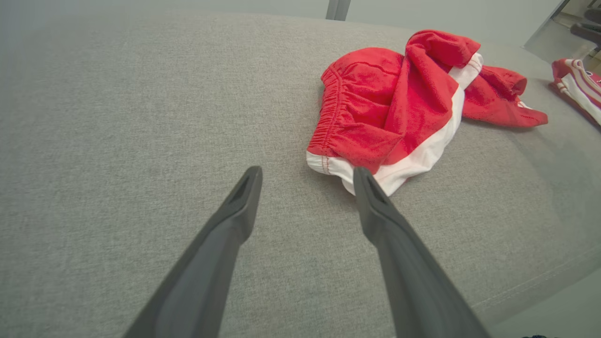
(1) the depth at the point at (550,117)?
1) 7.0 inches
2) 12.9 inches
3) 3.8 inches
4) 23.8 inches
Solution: 2
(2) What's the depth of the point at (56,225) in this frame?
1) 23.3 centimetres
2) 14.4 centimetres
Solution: 2
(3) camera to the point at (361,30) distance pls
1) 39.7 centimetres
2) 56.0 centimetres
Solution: 1
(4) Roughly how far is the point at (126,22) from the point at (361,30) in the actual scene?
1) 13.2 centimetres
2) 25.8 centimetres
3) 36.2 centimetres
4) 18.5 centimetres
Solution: 3
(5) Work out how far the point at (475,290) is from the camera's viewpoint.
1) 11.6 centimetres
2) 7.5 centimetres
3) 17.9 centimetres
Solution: 3
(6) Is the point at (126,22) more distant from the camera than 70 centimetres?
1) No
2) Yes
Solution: 1
